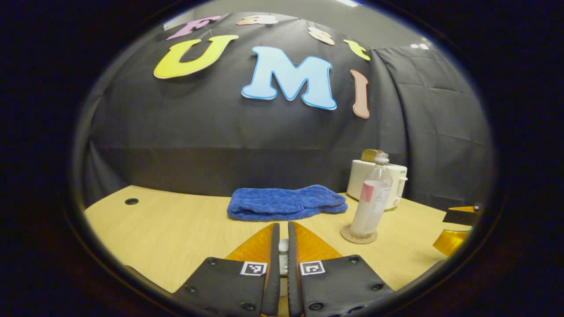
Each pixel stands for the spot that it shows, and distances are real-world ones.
Measure pixel (280, 133) to pixel (342, 197), straight line. -> About 318 millimetres, straight-line.
I'd like the distance from the camera to pixel (350, 128). -> The camera is 561 millimetres from pixel (350, 128).
Give the depth of pixel (257, 68) relative to the camera. -> Somewhere near 415 millimetres.
What depth does the camera see pixel (280, 133) at? -> 477 millimetres from the camera.
Which of the two, pixel (342, 197) or pixel (285, 150), is further from the camera? -> Pixel (285, 150), I'd say.
what is distance of pixel (192, 128) to the camera -> Looks like 386 millimetres.
How far does the camera sit from pixel (282, 158)? -> About 492 millimetres from the camera.
